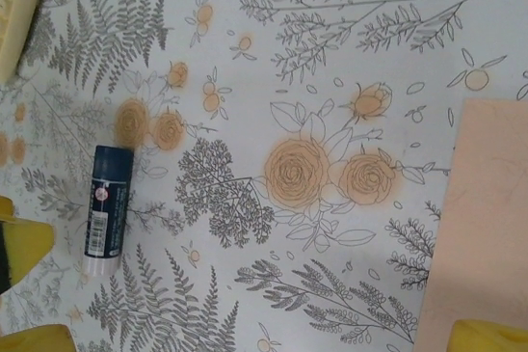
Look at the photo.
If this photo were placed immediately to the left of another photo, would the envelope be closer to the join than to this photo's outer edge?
yes

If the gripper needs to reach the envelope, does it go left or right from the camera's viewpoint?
right

